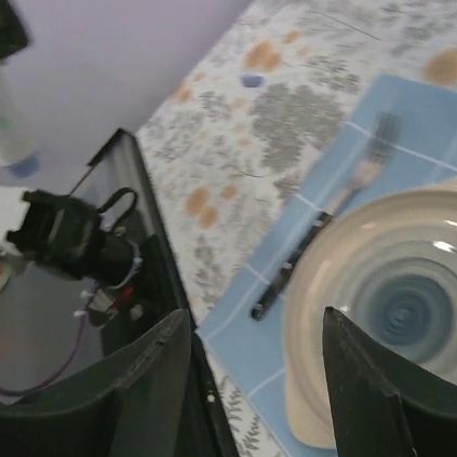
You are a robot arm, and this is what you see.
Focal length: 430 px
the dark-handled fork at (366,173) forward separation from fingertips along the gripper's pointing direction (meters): 0.219
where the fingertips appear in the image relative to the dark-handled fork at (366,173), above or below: below
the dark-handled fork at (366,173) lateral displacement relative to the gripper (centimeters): right: 9.3
